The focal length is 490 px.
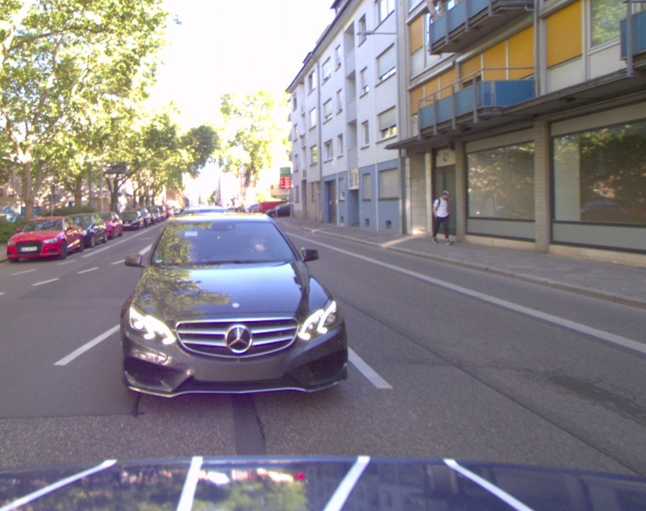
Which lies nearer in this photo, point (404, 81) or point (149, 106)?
point (404, 81)

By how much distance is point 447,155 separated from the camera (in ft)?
62.9

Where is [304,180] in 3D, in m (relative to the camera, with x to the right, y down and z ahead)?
(-2.06, -6.63, 44.13)

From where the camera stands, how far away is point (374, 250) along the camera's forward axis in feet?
60.9

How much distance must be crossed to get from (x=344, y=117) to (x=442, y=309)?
23854 mm

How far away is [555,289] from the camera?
10475mm

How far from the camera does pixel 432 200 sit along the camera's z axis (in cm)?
2010

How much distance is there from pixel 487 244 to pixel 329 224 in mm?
18366

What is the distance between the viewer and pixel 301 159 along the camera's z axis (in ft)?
144

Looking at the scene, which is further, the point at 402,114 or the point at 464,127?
the point at 402,114

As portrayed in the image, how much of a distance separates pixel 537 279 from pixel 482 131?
6244 mm

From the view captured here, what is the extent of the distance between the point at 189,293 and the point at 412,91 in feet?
61.4

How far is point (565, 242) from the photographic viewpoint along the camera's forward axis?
13.9 meters

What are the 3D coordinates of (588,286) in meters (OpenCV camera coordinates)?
(4.52, 0.49, 10.48)

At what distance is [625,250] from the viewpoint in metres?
12.2

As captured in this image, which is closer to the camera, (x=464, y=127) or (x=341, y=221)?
(x=464, y=127)

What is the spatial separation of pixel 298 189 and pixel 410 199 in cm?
2524

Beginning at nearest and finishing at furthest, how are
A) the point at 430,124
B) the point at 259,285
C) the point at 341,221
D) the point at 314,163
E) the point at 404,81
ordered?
the point at 259,285 → the point at 430,124 → the point at 404,81 → the point at 341,221 → the point at 314,163

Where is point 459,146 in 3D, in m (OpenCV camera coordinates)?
(4.28, -3.75, 17.98)

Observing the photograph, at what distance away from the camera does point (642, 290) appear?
10.1 metres

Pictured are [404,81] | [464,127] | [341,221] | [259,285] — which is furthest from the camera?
[341,221]

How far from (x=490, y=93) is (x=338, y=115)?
19.1 meters

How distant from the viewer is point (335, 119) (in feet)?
107
